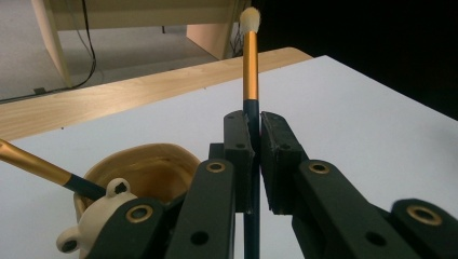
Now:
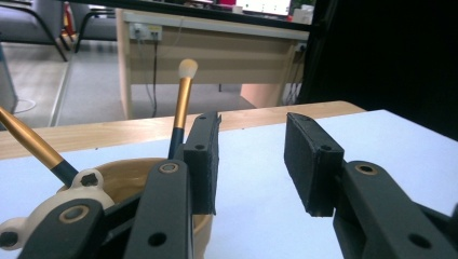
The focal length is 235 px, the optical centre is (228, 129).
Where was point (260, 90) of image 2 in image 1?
[207, 30]
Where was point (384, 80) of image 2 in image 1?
[326, 19]
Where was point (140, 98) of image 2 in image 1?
[72, 46]
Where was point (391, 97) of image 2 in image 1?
[332, 37]
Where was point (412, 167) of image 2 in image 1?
[346, 110]
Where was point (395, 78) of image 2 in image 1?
[336, 17]
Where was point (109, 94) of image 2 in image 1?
[28, 42]
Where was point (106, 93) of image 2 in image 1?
[23, 41]
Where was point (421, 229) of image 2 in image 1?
on the gripper
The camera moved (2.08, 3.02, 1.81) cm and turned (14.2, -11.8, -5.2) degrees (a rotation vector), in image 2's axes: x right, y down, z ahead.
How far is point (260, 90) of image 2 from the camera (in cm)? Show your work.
Same point in image 1: (207, 30)
Lens distortion: small
With the camera's turn undone = (207, 30) rotated by (-14.2, 11.8, 5.2) degrees = (262, 94)
Shift in y = 94 - 90 = 4 px, too small to triangulate
Depth by eye ≈ 212.7 cm
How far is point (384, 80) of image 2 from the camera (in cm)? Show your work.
Same point in image 1: (326, 19)
Lens distortion: small
With the camera's turn undone = (326, 19) rotated by (-14.2, 11.8, 5.2) degrees = (386, 87)
Shift in y = 87 - 80 = 7 px, too small to triangulate
Depth by eye ≈ 110.7 cm
